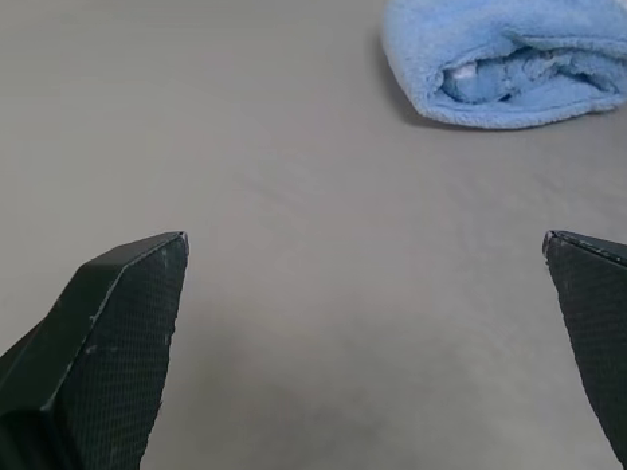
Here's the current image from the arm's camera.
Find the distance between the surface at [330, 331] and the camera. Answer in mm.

191 millimeters.

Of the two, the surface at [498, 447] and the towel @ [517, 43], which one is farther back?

The towel @ [517, 43].

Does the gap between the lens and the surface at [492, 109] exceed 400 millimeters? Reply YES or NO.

NO.

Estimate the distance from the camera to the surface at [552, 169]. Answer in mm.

273 millimeters.

